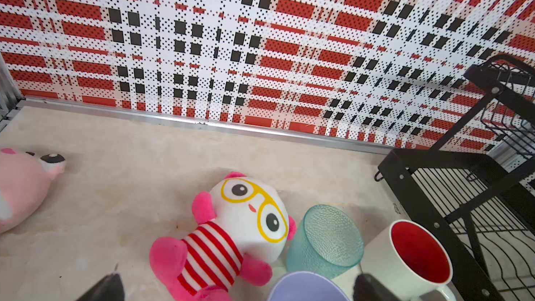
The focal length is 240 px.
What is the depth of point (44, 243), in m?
0.313
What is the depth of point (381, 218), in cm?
45.6
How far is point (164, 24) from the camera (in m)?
0.433
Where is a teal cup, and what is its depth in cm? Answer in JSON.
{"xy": [327, 246], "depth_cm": 28.3}
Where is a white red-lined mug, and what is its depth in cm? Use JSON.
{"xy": [416, 277], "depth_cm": 29.5}
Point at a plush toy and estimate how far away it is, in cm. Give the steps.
Location: (245, 228)
Edge pixels: (194, 218), (265, 284)
Span in pixels = sqrt((265 - 194)^2 + (284 - 218)^2) = 97 px
Physical span: about 11.3 cm
Distance = focal length * physical span / span in pixels = 240 * 11.3 / 97 = 28.0 cm
